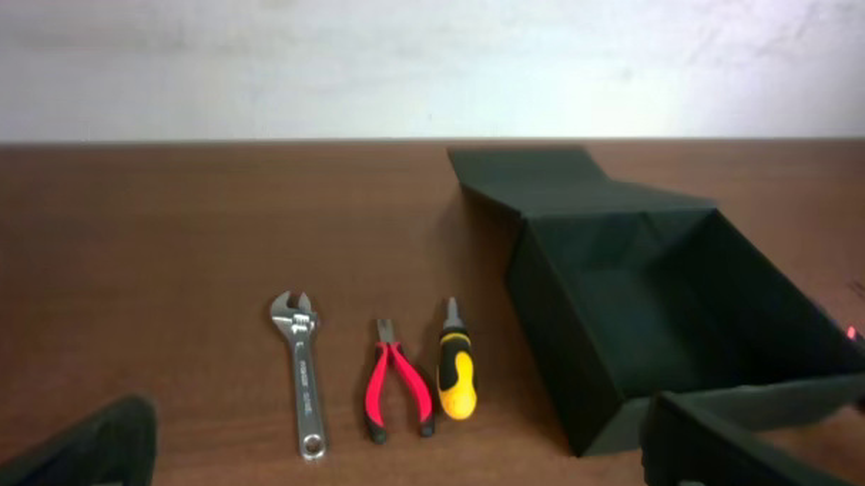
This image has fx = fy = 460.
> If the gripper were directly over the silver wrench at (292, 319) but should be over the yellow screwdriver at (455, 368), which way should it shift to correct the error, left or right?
right
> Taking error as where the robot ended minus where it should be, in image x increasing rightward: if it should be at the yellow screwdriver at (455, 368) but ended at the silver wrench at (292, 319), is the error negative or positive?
negative
